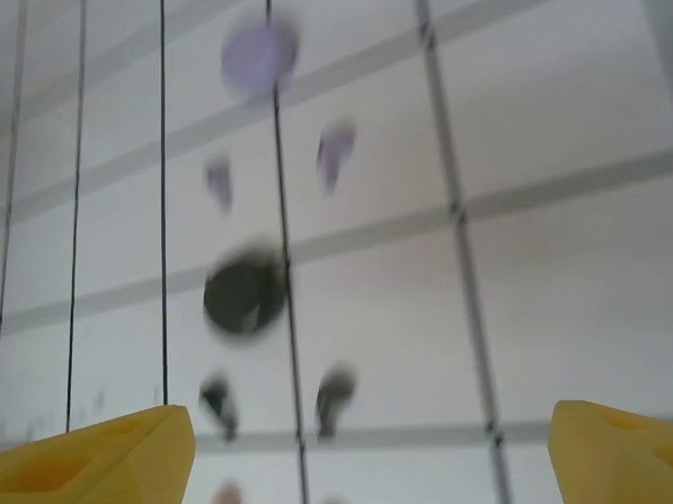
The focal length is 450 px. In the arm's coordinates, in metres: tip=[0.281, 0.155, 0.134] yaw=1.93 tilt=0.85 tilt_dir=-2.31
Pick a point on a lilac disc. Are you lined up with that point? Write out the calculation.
Lilac disc: at (262, 49)
Spot straight below the gripper: (492, 402)
Error right in the picture ≈ -0.109 m
Error up in the picture ≈ 0.200 m
Picture right, in the arm's axes = (cos(yaw), sin(yaw)) = (cos(1.93), sin(1.93)) = (-0.352, 0.936)
Picture up, in the arm's axes = (-sin(yaw), cos(yaw)) = (-0.936, -0.352)
Move = error right × picture right + error up × picture up = -0.109 × (-0.352, 0.936) + 0.200 × (-0.936, -0.352) = (-0.149, -0.172) m
Goal = tip + move = (0.281, 0.155) + (-0.149, -0.172) = (0.132, -0.017) m
Length of the move = √((-0.149)² + (-0.172)²) = 0.228 m
Lined up (within 0.02 m)? 0.228 ≥ 0.02, so no
